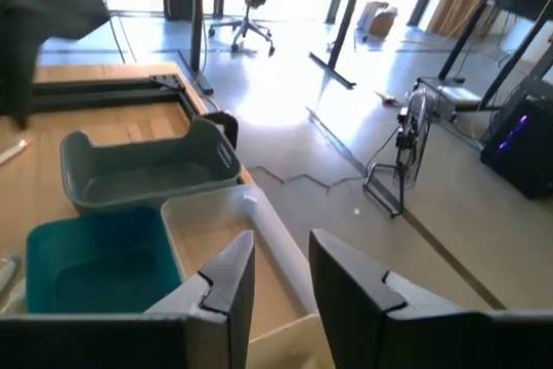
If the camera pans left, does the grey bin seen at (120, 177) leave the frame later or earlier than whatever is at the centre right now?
later
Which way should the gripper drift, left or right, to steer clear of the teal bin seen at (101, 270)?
right
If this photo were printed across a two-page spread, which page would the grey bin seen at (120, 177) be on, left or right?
left
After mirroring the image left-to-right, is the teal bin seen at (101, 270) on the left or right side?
right
